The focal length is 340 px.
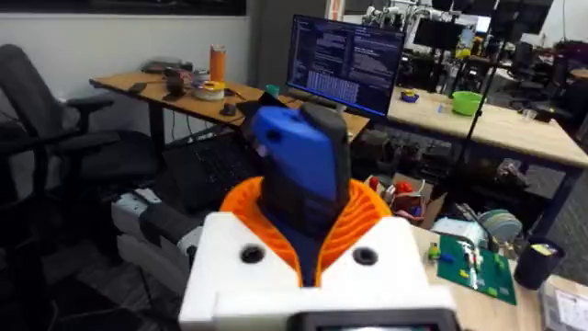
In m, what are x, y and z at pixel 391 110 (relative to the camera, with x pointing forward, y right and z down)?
(2.303, 0.643, -0.343)

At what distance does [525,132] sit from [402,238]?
2533mm

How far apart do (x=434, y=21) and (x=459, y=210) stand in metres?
4.461

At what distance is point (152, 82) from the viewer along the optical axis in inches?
84.65

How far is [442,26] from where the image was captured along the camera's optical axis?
187.09 inches

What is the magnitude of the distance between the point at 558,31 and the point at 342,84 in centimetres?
641.3

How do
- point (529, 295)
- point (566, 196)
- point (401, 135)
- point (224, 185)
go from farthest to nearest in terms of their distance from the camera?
point (401, 135)
point (566, 196)
point (224, 185)
point (529, 295)

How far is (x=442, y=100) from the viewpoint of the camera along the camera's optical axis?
2721 millimetres

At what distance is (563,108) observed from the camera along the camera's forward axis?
4610mm

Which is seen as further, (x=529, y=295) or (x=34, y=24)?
(x=34, y=24)

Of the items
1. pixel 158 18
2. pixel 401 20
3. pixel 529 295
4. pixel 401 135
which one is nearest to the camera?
pixel 529 295

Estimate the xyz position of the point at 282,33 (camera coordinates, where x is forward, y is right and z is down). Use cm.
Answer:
(318.8, -14.7, -120.8)

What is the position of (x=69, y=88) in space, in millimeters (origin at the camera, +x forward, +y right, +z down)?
(2055, -1401, -442)

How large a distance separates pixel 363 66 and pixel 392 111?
840 mm

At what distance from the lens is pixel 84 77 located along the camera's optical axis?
83.41 inches

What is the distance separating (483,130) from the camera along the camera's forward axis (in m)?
2.145

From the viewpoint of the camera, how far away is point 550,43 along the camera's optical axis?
602.5 centimetres

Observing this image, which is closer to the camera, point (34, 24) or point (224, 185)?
point (224, 185)

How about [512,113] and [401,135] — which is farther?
[401,135]

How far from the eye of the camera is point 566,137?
2.243 metres

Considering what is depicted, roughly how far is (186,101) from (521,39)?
6729 mm

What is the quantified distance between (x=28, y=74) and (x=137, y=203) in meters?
1.584

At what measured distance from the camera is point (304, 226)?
17.0 cm
